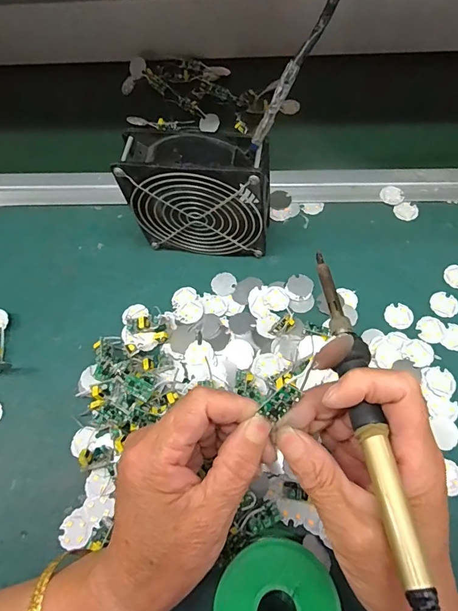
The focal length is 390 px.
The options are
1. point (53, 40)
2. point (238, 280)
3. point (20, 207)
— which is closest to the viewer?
point (238, 280)

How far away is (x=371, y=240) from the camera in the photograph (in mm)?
382

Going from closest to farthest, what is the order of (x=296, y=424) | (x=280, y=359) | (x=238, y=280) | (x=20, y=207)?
1. (x=296, y=424)
2. (x=280, y=359)
3. (x=238, y=280)
4. (x=20, y=207)

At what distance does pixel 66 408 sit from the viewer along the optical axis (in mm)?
344

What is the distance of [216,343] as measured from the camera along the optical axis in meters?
0.342

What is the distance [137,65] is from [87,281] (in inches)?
12.17

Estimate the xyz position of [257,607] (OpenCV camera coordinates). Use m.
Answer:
(0.016, 0.164, 0.222)

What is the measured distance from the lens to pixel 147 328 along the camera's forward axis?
355mm

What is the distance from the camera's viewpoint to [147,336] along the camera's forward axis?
36.2 cm

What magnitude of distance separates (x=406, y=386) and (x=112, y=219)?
0.344m

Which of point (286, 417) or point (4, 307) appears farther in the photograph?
point (4, 307)

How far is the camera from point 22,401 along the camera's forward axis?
35.3 centimetres

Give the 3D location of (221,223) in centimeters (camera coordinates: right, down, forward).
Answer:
(-0.6, -7.3, 34.4)

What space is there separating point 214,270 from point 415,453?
0.815 feet

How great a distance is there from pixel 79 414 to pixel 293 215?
0.274 metres

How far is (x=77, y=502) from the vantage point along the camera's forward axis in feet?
1.038

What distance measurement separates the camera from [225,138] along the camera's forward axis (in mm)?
303

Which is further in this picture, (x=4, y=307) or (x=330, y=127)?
(x=330, y=127)

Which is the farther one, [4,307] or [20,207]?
[20,207]

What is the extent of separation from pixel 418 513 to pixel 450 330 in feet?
0.673

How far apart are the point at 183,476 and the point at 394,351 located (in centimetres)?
21.4

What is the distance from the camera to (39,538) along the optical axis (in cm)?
31.0

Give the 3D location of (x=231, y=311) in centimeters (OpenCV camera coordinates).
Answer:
(0.3, 0.5, 36.7)
